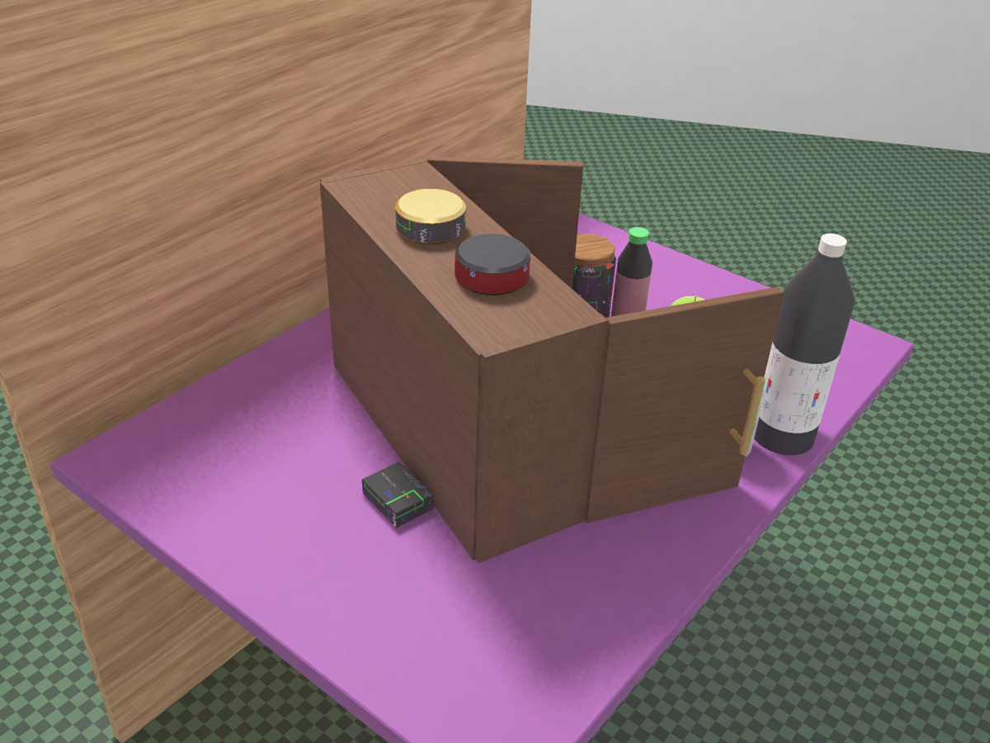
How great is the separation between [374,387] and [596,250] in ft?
1.340

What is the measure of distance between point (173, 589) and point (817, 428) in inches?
41.45

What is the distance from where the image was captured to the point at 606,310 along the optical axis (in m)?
1.577

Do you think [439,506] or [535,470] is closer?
[535,470]

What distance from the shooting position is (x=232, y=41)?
1328mm

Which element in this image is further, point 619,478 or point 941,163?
point 941,163

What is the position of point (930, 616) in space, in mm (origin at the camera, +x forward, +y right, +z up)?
(2008, 864, -486)

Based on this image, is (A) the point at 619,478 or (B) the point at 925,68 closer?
(A) the point at 619,478

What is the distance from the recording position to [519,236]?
4.812 feet

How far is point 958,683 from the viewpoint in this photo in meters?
1.881

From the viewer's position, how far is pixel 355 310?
4.425 feet

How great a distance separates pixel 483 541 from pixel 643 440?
22.5 cm

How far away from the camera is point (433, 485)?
49.82 inches

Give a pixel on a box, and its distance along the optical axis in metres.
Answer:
(398, 494), 1.263 metres

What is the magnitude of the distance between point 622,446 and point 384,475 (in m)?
0.307

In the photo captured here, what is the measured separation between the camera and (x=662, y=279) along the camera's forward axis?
68.83 inches

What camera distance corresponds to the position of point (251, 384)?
1.475 metres

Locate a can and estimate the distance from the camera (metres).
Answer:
(492, 264), 1.109 metres

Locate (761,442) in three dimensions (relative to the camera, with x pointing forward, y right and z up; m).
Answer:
(1.397, 0.369, -0.099)
